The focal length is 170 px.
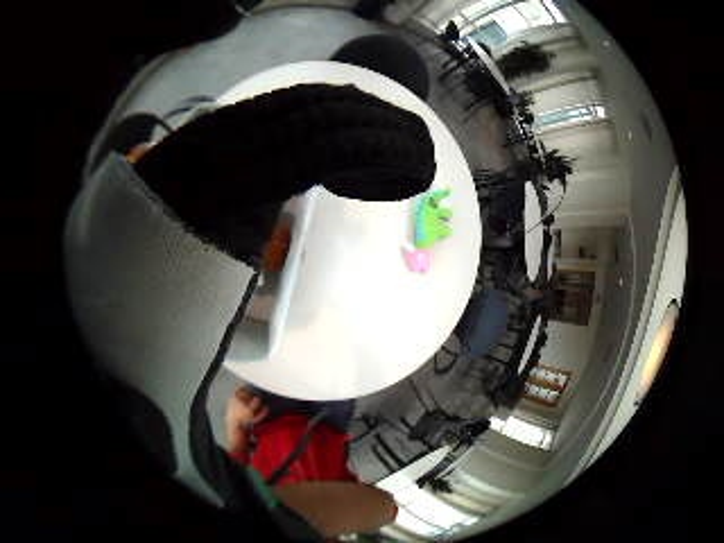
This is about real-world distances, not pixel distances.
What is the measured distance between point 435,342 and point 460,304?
0.593 ft

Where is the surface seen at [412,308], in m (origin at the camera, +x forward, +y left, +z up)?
(0.528, -0.146, -0.152)

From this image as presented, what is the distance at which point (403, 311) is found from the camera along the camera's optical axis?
515mm

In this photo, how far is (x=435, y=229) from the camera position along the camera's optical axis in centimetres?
54.0

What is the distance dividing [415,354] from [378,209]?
49.4 centimetres

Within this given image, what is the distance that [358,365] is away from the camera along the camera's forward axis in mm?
447

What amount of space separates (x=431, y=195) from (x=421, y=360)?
1.921ft

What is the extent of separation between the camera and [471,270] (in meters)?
0.65

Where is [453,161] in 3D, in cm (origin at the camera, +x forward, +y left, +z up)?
(64.2, -38.5, 44.7)

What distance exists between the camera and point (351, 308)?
45.7 centimetres

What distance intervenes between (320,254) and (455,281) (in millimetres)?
507

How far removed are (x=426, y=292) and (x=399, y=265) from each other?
0.14m

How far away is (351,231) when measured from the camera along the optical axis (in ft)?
1.55

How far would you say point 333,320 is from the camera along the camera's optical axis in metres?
0.44

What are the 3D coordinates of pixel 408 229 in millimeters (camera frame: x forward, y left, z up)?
(533, -131, 102)

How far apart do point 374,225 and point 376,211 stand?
4.3 centimetres

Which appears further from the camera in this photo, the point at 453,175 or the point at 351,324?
the point at 453,175

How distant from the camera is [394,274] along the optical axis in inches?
20.08

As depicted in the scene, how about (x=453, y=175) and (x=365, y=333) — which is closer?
(x=365, y=333)

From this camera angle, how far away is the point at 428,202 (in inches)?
21.66
